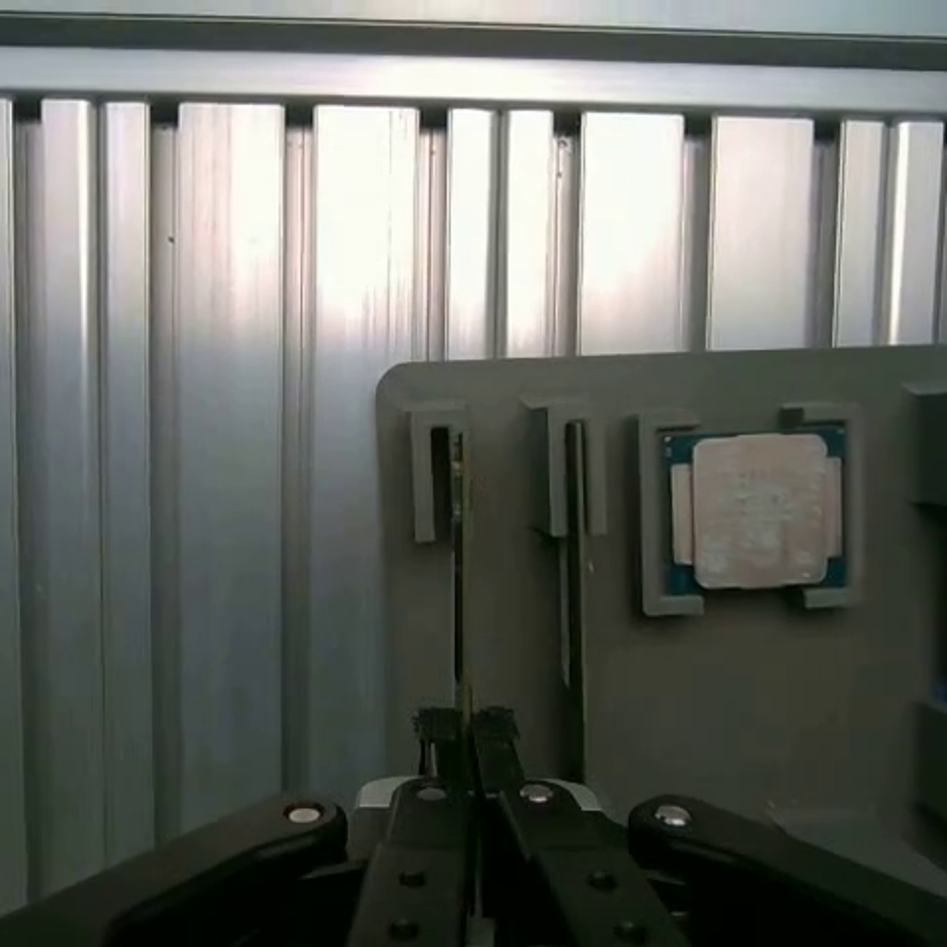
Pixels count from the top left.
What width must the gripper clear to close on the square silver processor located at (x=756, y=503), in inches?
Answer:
Roughly 1.9 in
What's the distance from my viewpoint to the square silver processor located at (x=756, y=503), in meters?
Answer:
Roughly 0.218 m
